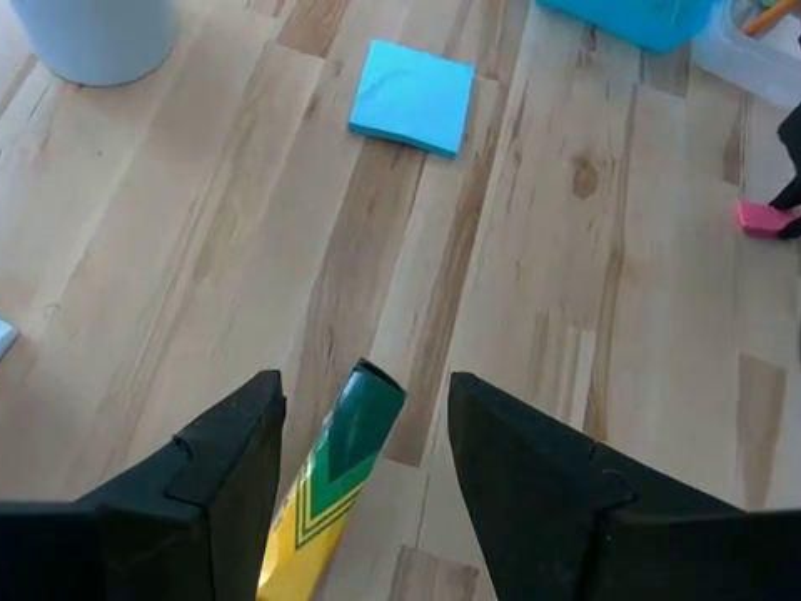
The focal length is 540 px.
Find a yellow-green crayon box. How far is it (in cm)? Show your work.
Position in the image: (331, 476)
Edges: (298, 474), (355, 501)
Apparent size = √((355 − 298)² + (501 − 474)²) = 63 px
Real size ≈ 2.7 cm
Depth = focal length × real size / apparent size = 540 × 2.7 / 63 = 23.1 cm
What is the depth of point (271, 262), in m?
0.33
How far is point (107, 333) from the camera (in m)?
0.31
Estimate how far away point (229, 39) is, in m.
0.38
